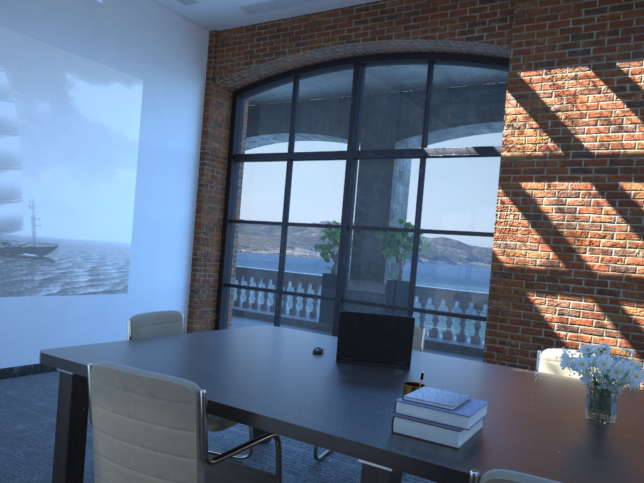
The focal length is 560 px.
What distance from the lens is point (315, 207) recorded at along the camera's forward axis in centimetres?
659

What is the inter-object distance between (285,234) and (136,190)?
1.78 m

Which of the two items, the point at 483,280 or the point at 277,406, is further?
the point at 483,280

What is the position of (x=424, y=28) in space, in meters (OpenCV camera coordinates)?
(1.00, -2.29, 5.44)

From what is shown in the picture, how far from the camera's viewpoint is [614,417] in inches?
85.5

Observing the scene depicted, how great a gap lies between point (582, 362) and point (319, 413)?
102 centimetres

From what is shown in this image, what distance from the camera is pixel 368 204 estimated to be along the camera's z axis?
6220mm

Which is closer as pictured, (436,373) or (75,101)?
(436,373)

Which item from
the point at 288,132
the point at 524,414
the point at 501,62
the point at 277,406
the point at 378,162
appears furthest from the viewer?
the point at 288,132

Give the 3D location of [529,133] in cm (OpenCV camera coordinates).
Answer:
(181, -114, 486)

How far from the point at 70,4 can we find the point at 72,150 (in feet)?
4.54

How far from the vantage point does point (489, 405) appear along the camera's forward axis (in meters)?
2.31

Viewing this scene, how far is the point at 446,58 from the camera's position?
5.69 m

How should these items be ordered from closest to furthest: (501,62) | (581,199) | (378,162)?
(581,199), (501,62), (378,162)

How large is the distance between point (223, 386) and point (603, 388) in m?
1.48

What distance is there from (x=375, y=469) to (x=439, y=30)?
4.70 metres

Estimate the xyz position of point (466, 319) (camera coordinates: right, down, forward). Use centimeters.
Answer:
(146, 56, 560)

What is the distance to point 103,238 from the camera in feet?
19.2

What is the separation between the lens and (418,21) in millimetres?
5474

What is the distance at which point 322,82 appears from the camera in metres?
6.58

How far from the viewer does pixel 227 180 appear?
7211 millimetres

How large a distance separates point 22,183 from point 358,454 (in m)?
4.60

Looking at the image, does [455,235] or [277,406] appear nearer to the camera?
[277,406]
